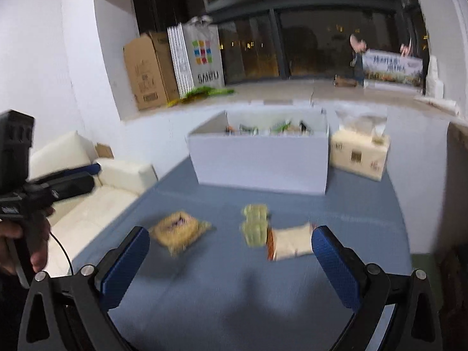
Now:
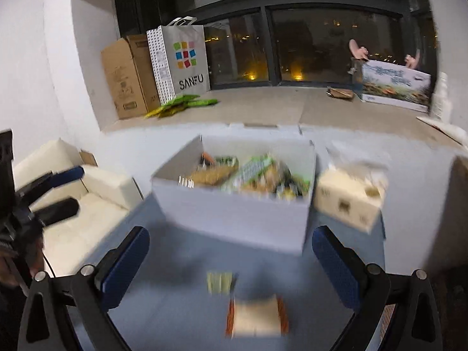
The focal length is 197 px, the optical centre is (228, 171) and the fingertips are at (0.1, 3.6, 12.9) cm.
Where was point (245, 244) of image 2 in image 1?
[273, 190]
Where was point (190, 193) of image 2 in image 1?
[227, 140]
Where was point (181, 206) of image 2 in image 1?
[215, 159]
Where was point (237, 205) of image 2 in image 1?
[267, 147]
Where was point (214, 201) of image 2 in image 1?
[246, 147]
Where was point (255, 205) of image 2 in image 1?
[283, 143]
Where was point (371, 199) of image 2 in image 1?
[379, 146]
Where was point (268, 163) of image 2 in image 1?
[288, 122]
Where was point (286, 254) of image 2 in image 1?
[312, 196]
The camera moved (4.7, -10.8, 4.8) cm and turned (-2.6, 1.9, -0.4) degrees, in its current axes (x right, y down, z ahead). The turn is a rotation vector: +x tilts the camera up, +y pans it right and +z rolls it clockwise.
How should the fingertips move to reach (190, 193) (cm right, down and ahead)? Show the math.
Same point in image 1: (227, 140)
Lens distortion: small
Without the rotation = (227, 140) rotated by (2.6, -1.9, 0.4) degrees = (221, 131)
Parallax in y = 131 - 193 = -62 px
Pixels from centre = 131 - 171 = -40 px
Depth = (focal length * move down - pixels from centre * move ahead) / parallax = (197 * (-10.8) - (-40) * 4.8) / (-62) = (-2127.6 - (-192)) / (-62) = -1935.6 / (-62) = 31.2 cm
Right of the camera = (x - centre x) * depth / focal length = (190 - 228) * 31.2 / 197 = -6.0 cm
Down from the camera = (y - centre y) * depth / focal length = (193 - 171) * 31.2 / 197 = 3.5 cm
Offset = (right, down, depth) - fingertips = (-6.0, 3.5, 31.2) - (0.1, 3.6, 12.9) = (-6.1, -0.1, 18.3) cm
Is that point where the fingertips would close? no
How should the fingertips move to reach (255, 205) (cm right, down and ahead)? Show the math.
Same point in image 1: (283, 143)
Lens distortion: small
Without the rotation = (283, 143) rotated by (2.6, -1.9, 0.4) degrees = (277, 134)
Parallax in y = 134 - 205 = -71 px
Pixels from centre = 134 - 171 = -37 px
Depth = (focal length * move down - pixels from centre * move ahead) / parallax = (197 * (-10.8) - (-37) * 4.8) / (-71) = (-2127.6 - (-177.6)) / (-71) = -1950 / (-71) = 27.5 cm
Right of the camera = (x - centre x) * depth / focal length = (255 - 228) * 27.5 / 197 = 3.8 cm
Down from the camera = (y - centre y) * depth / focal length = (205 - 171) * 27.5 / 197 = 4.7 cm
Offset = (right, down, depth) - fingertips = (3.8, 4.7, 27.5) - (0.1, 3.6, 12.9) = (3.7, 1.1, 14.6) cm
Is that point where the fingertips would close? no
